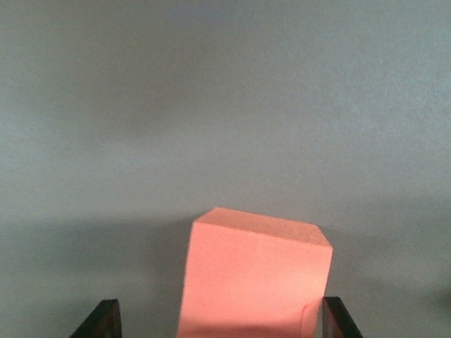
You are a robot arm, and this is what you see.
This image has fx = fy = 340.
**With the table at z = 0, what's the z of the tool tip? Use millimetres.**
The tips are 37 mm up.

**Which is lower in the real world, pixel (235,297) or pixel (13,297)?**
Pixel (13,297) is lower.

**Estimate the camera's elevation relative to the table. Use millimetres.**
The camera is at 197 mm.

